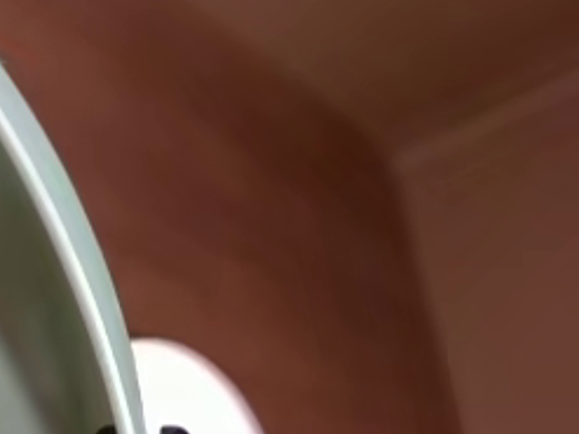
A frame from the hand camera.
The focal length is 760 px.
[request] How far does pixel x=390, y=118 lie from the point of view of this shot? (in cm) A rough figure will do.
[reply] Around 88 cm
[request] what is distance between pixel x=357, y=268 and pixel x=537, y=214
(in cm) A rough figure will do.
[reply] Around 20 cm
[request] How far into the scene is pixel x=322, y=85, counting from the camera? (in cm) A rough figure will do.
[reply] Around 80 cm
